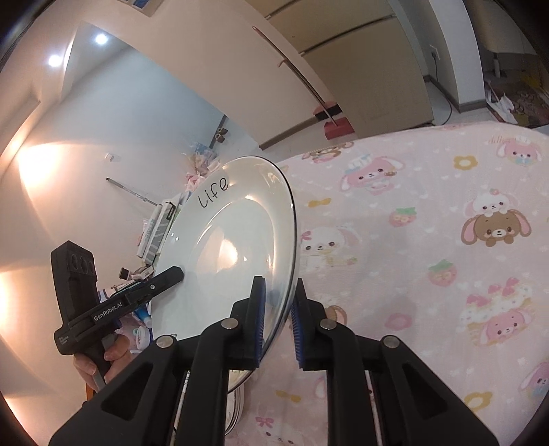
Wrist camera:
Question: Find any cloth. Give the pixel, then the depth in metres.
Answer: (x=428, y=257), 0.17 m

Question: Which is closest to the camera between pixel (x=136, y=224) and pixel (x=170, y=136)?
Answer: pixel (x=136, y=224)

